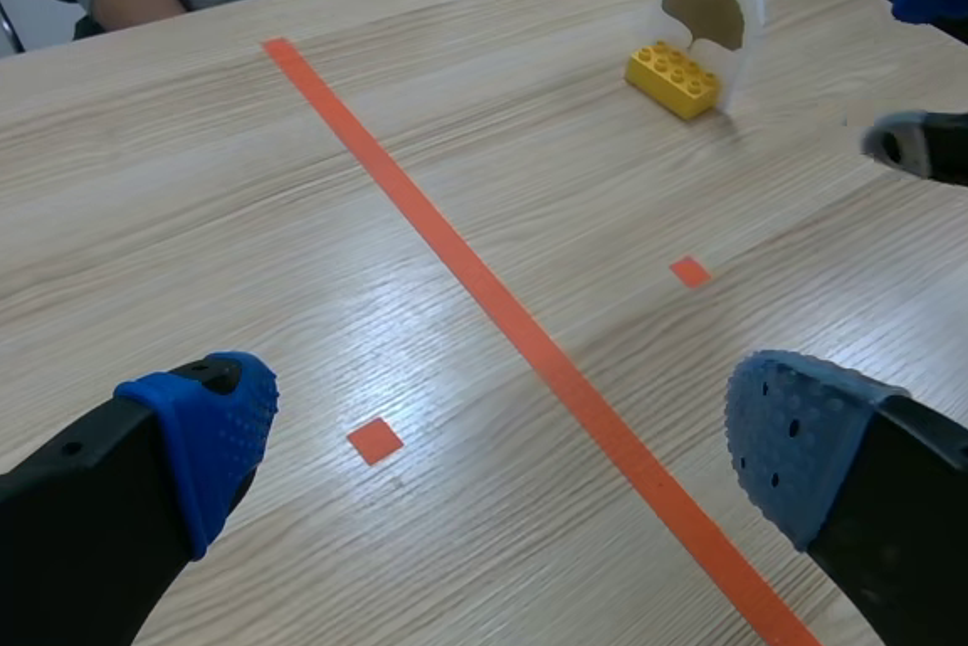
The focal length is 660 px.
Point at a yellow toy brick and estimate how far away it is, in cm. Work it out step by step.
Position in the image: (662, 71)
Edge pixels: (634, 52), (712, 105)
Apparent size = sqrt((712 - 634)**2 + (105 - 52)**2) = 94 px
Physical size ~ 7.0 cm
Distance = focal length * physical size / apparent size = 660 * 7.0 / 94 = 49.1 cm
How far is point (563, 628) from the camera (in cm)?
27.7
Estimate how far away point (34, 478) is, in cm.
7.2
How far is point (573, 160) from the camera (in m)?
0.446
